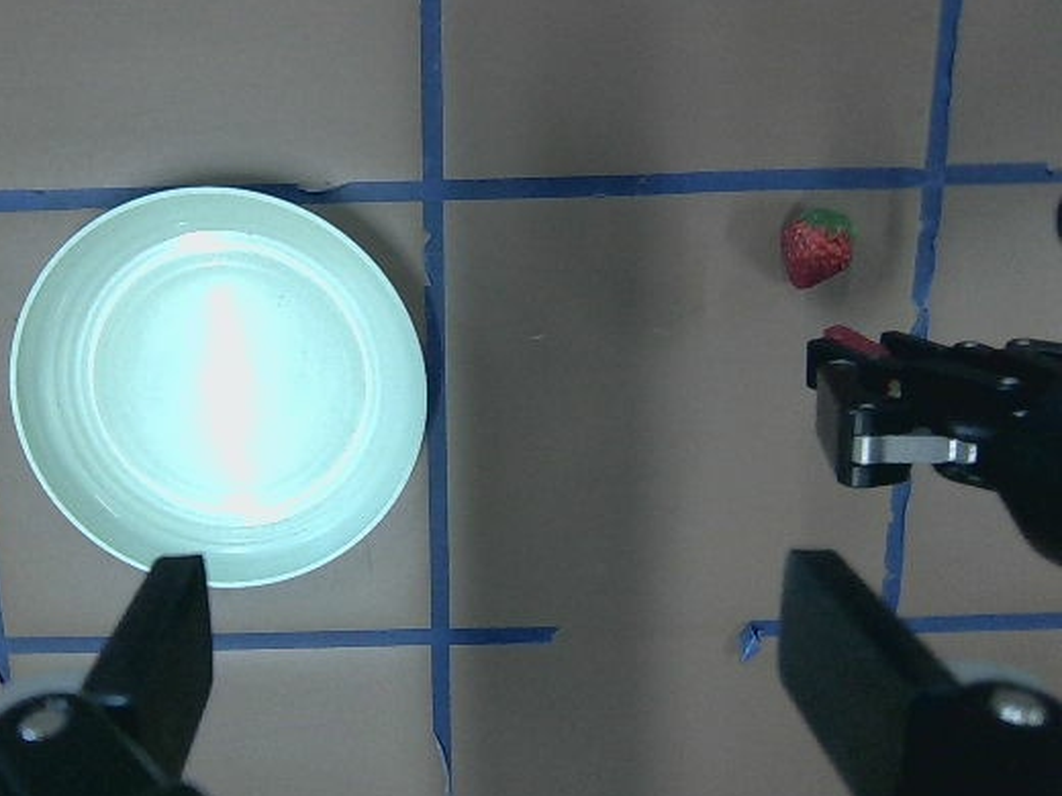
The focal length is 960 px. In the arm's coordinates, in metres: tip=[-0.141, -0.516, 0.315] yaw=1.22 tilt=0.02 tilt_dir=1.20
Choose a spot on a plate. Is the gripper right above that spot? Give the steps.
Plate: at (219, 376)
Spot straight below the gripper: (452, 295)
Gap right in the picture: about -0.115 m
Gap up in the picture: about -0.037 m
Picture right, in the arm's axes = (cos(yaw), sin(yaw)) = (cos(1.22), sin(1.22)) = (0.344, 0.939)
Picture up, in the arm's axes = (-sin(yaw), cos(yaw)) = (-0.939, 0.344)
Move = gap right * picture right + gap up * picture up = -0.115 * (0.344, 0.939) + (-0.037) * (-0.939, 0.344) = (-0.005, -0.121) m
Target = tip + move = (-0.141, -0.516) + (-0.005, -0.121) = (-0.146, -0.637) m
Distance to move = sqrt((-0.005)^2 + (-0.121)^2) = 0.121 m
Lined up (within 0.02 m)? 0.121 >= 0.02, so no
